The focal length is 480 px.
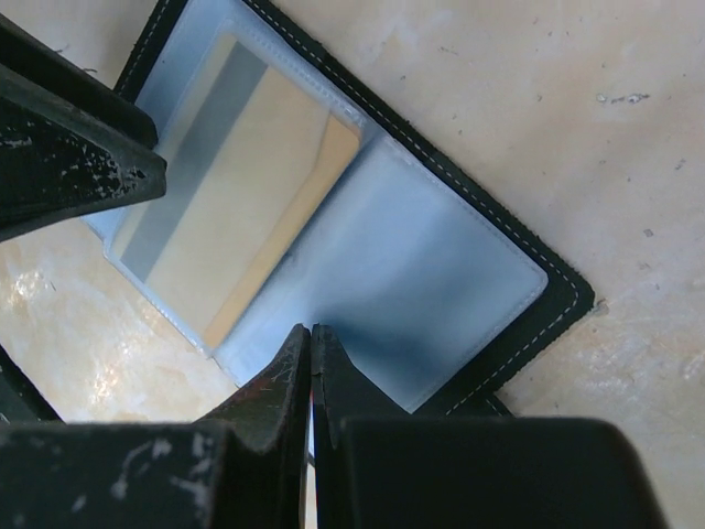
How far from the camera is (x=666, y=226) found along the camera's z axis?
0.122m

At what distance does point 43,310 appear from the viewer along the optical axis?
0.647 ft

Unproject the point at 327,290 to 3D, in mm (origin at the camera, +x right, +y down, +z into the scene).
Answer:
(-8, 8, 147)

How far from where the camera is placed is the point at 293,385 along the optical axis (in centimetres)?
9.4

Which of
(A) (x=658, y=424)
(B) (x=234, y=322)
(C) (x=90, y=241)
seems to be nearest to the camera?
(A) (x=658, y=424)

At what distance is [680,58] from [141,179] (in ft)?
0.454

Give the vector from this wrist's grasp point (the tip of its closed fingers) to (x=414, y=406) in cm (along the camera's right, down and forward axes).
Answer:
(3.0, 2.1, -0.5)

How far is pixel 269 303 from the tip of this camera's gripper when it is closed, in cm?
1.9

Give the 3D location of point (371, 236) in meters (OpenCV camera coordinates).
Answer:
(0.005, -0.008, 0.140)

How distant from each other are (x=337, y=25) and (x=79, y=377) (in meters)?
0.172

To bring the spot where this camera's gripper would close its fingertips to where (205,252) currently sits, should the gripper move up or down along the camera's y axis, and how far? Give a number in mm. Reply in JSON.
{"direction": "up", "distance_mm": 25}

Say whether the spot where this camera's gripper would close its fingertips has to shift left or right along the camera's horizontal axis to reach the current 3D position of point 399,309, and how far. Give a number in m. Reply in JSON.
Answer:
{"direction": "right", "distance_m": 0.025}

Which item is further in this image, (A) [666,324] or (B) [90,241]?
(B) [90,241]

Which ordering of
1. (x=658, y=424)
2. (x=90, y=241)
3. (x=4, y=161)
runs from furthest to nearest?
1. (x=90, y=241)
2. (x=658, y=424)
3. (x=4, y=161)

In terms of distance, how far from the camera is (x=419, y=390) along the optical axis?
142 mm

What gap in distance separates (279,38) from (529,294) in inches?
4.07

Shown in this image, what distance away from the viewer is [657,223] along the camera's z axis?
12.3 cm

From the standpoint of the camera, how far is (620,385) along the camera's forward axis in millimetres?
131

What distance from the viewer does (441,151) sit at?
136 mm

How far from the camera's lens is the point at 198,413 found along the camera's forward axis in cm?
17.8

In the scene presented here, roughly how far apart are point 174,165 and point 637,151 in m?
0.133

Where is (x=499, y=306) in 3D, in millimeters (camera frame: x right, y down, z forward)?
(40, 12, 132)

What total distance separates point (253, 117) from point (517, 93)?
7.5 cm

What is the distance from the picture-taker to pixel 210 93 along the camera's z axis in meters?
0.146

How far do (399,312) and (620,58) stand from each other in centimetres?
8.6

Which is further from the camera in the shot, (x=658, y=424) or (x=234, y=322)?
(x=234, y=322)
